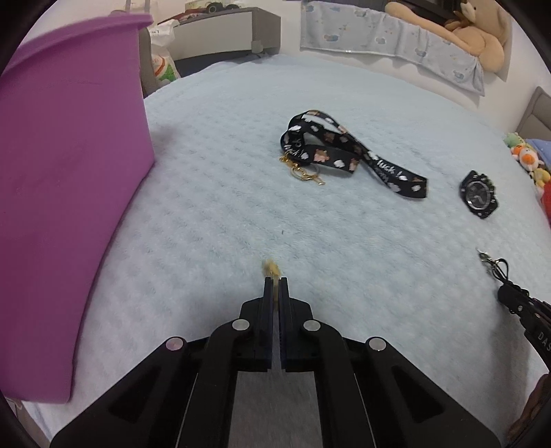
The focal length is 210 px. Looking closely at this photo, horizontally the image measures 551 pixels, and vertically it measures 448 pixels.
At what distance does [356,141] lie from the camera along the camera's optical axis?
0.217 metres

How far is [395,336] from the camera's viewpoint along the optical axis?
112 mm

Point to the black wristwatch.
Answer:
(479, 195)

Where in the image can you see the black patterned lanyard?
(344,148)

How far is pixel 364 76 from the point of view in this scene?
1.964ft

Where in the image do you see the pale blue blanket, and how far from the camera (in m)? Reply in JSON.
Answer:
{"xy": [224, 214], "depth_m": 0.172}

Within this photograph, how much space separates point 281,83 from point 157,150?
1.176ft

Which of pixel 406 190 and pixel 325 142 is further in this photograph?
pixel 325 142

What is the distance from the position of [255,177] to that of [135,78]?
0.168 meters

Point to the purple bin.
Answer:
(65, 193)

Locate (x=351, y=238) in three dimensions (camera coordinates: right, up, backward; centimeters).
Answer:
(6.0, -0.6, -16.0)

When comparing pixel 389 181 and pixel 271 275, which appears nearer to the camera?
pixel 271 275

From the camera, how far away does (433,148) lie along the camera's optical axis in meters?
0.276

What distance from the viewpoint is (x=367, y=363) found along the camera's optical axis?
59 mm

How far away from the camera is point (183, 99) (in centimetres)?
36.6

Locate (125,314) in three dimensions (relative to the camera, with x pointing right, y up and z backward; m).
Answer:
(-0.108, -0.060, -0.114)

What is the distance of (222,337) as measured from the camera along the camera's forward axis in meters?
0.069

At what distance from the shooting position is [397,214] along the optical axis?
0.176 m

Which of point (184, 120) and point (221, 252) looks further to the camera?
point (184, 120)

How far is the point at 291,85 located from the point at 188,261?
465 millimetres

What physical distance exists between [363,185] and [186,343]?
20.0cm
